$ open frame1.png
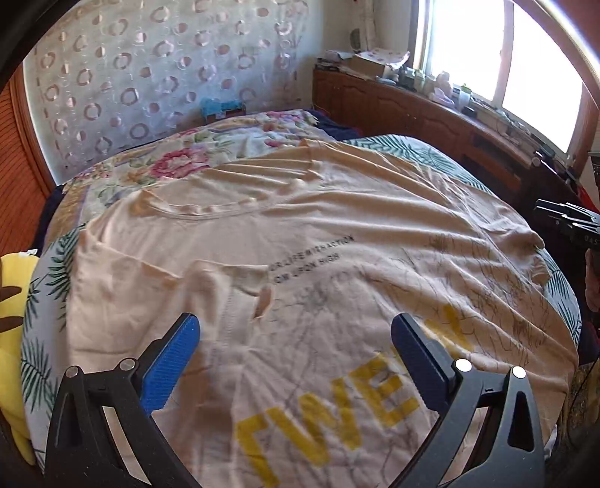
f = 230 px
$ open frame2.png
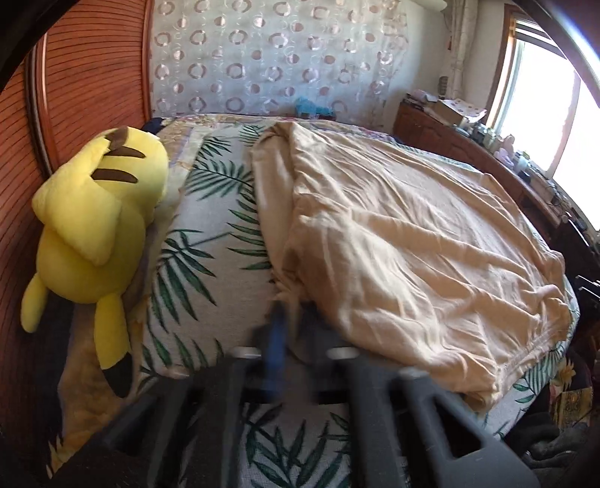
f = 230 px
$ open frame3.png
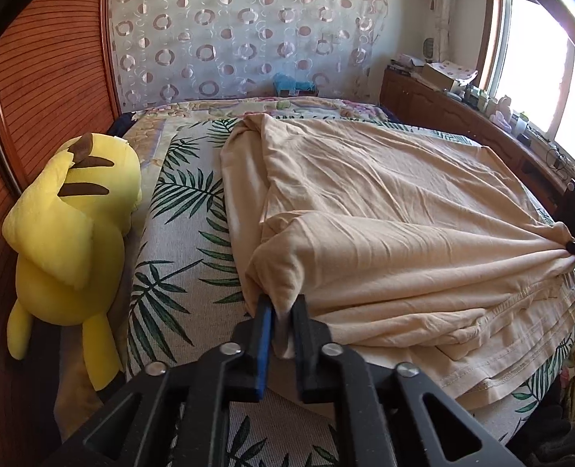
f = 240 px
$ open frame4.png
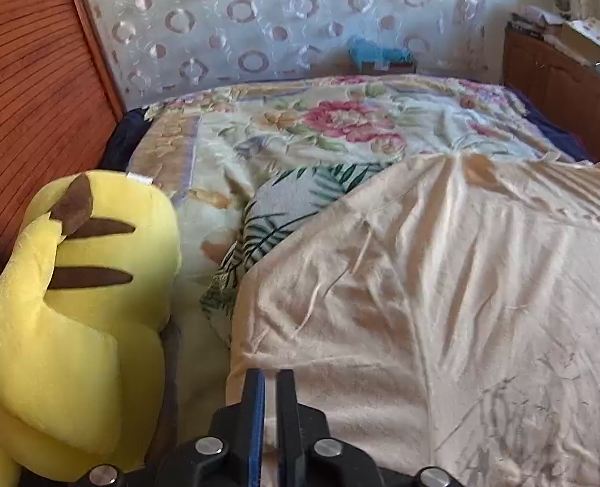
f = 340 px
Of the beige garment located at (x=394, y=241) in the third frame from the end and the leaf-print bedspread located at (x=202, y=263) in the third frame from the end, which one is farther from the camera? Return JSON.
{"estimate": "beige garment"}
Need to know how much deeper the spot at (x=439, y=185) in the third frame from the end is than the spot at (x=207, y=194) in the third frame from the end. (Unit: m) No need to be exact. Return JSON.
{"estimate_m": 0.09}
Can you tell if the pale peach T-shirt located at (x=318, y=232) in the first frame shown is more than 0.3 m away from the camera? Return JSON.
{"estimate": false}
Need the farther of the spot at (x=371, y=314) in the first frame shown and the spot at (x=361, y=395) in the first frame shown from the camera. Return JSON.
{"estimate": "spot at (x=371, y=314) in the first frame shown"}
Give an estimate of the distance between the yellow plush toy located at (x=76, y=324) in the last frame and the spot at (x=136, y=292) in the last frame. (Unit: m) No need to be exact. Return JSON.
{"estimate_m": 0.09}
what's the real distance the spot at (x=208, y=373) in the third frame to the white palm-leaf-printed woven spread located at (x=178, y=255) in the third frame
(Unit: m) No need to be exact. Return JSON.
{"estimate_m": 0.12}
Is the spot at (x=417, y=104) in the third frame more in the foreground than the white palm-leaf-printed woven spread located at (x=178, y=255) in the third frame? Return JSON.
{"estimate": false}
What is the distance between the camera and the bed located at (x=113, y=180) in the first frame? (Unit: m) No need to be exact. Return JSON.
{"estimate_m": 0.71}
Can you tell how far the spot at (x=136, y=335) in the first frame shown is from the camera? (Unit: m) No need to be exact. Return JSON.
{"estimate_m": 0.13}
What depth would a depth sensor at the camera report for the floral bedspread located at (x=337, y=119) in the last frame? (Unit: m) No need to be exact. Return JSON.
{"estimate_m": 0.92}
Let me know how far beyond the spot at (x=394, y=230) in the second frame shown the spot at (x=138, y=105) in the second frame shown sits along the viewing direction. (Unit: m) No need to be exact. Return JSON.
{"estimate_m": 0.51}
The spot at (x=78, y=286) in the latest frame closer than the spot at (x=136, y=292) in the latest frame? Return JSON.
{"estimate": true}
